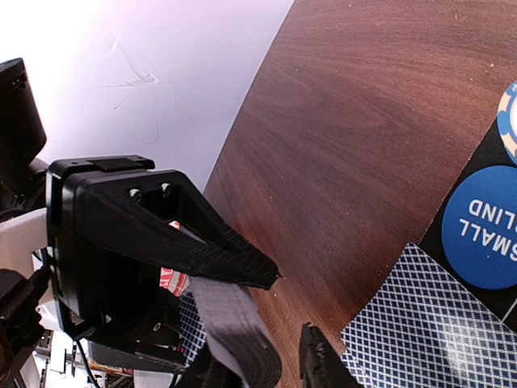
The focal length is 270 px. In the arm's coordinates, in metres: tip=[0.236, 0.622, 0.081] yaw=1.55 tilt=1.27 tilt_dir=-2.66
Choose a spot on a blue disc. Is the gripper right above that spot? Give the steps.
Blue disc: pixel (480, 217)
Going straight down, the gripper lands at: (359, 335)
Offset right in the image ~ 0.070 m
Offset up in the image ~ 0.032 m
Image right, in the arm's axes = (cos(yaw), sin(yaw)) = (cos(1.55), sin(1.55)) = (0.021, 1.000)
Image up, in the arm's axes = (-sin(yaw), cos(yaw)) = (-1.000, 0.021)
Move = offset right * image right + offset up * image up = 0.070 * (0.021, 1.000) + 0.032 * (-1.000, 0.021) = (-0.031, 0.071) m
Target = tip + move = (0.236, 0.622) + (-0.031, 0.071) = (0.205, 0.693) m
Distance to move = sqrt((-0.031)**2 + 0.071**2) = 0.077 m
Lined up (within 0.02 m)? 0.077 >= 0.02, so no
